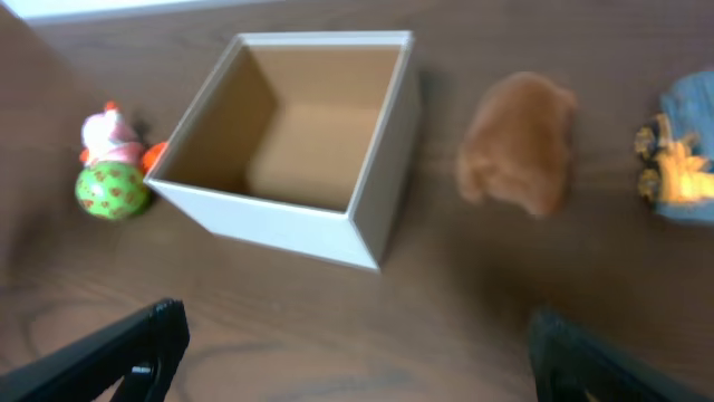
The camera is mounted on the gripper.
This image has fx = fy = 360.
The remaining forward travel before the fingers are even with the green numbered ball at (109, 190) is 27.5 centimeters.
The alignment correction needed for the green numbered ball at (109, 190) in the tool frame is 25.9 centimeters left and 7.7 centimeters down.
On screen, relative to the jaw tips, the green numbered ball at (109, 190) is higher.
